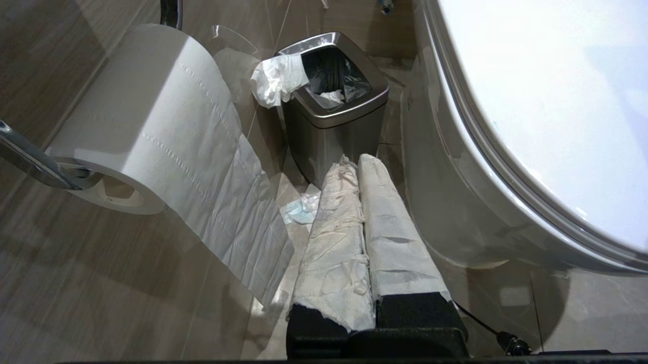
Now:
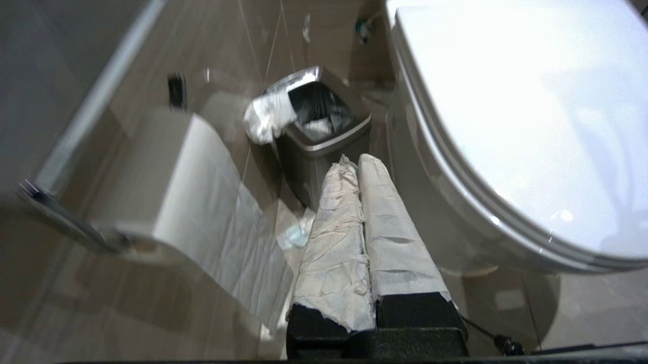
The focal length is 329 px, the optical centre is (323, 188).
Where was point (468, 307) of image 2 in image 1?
[471, 301]
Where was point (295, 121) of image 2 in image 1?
[307, 86]
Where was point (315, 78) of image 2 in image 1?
[331, 42]
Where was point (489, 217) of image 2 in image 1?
[516, 200]
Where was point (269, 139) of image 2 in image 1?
[277, 103]
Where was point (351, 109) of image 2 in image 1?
[367, 80]
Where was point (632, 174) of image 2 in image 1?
out of view
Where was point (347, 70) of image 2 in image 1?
[364, 42]
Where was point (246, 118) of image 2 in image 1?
[253, 78]
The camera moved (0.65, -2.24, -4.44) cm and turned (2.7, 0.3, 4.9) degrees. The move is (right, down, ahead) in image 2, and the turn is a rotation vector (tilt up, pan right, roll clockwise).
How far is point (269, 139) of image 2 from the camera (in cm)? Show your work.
Same point in image 1: (277, 103)
Lens distortion: small
Without the rotation = (277, 103) rotated by (-2.7, -0.3, -4.9) degrees = (269, 124)
Disparity in y = 124 − 139 = -15 px
Pixels from centre = 124 − 188 = -64 px
Depth = (focal length × move down − pixels from centre × move ahead) / disparity = (329 × (-2.24) − (-64) × (-4.44)) / (-15) = (-736.96 − 284.16) / (-15) = -1021.12 / (-15) = 68.1 cm
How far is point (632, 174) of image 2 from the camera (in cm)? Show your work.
Same point in image 1: out of view, so can't triangulate
Estimated depth ≈ 37.7 cm
